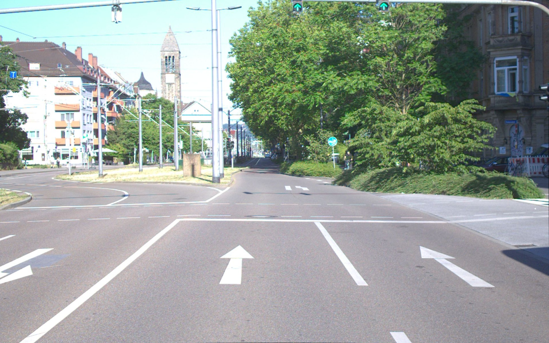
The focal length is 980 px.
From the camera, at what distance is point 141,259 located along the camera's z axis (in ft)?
45.8

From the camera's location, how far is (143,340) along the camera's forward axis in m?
8.12

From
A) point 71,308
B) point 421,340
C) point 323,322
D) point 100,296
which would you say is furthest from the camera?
point 100,296

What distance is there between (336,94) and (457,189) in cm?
3711

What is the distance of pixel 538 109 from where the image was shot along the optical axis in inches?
2481

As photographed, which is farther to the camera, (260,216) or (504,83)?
(504,83)

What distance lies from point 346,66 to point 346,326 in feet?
204

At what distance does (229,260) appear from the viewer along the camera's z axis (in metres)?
14.0

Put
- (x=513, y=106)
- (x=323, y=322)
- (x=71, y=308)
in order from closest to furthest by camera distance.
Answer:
(x=323, y=322) → (x=71, y=308) → (x=513, y=106)

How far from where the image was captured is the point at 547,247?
15.9 m

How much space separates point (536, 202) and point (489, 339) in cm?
1921

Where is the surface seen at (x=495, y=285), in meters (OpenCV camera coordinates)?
(2.64, 1.39, 11.58)

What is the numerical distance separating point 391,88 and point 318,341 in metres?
62.9

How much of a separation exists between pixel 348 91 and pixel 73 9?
42.0 metres

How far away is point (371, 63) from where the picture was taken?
6756cm

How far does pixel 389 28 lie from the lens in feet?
213

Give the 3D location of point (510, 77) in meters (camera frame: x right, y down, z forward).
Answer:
(15.70, -5.93, 64.59)

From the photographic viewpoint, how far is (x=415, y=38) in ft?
220

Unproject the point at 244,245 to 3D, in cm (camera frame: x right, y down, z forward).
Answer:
(-46, 125, 1597)

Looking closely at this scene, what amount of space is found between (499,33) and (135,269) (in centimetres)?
5842

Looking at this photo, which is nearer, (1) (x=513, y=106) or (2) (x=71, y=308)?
(2) (x=71, y=308)

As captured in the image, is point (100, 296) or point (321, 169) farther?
point (321, 169)

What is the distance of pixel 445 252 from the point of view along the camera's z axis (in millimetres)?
15227
